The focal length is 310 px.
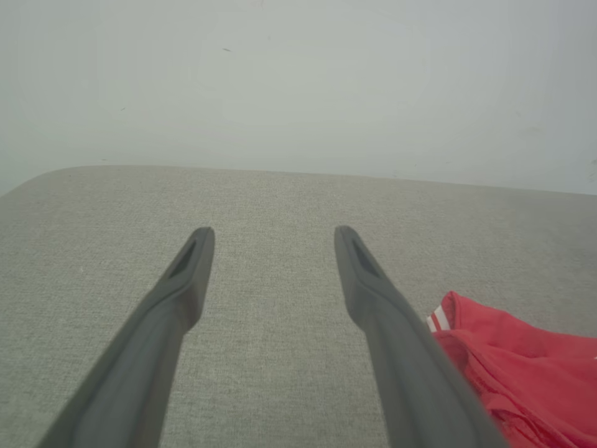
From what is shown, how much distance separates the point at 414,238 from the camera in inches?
13.81

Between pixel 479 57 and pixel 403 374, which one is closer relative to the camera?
pixel 403 374

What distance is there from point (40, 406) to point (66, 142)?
2.073 ft

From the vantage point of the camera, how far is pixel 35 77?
54.8cm

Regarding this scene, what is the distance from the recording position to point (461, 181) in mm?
716

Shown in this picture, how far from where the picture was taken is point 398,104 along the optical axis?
612 mm

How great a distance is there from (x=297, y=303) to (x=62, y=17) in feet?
2.134

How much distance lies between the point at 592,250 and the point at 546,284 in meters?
0.126

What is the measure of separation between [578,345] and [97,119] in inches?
31.09

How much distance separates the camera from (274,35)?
534 millimetres

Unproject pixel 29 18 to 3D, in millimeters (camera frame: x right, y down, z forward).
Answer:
(-484, -371, 492)

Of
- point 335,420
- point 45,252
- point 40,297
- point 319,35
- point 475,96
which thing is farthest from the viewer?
point 475,96

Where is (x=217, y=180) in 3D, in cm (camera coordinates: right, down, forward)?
(-12.1, -6.5, 45.0)

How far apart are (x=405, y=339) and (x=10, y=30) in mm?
801

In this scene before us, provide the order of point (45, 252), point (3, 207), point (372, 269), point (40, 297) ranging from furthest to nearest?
1. point (3, 207)
2. point (45, 252)
3. point (40, 297)
4. point (372, 269)

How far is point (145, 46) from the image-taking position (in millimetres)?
530

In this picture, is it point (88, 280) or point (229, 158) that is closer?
point (88, 280)

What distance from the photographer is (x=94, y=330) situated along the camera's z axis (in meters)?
0.220

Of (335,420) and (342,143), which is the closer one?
(335,420)

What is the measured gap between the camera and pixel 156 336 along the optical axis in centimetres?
6.6

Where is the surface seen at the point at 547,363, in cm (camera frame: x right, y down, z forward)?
(16.4, 9.1, 20.3)

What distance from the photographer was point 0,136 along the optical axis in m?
0.609

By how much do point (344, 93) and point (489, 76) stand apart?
285mm
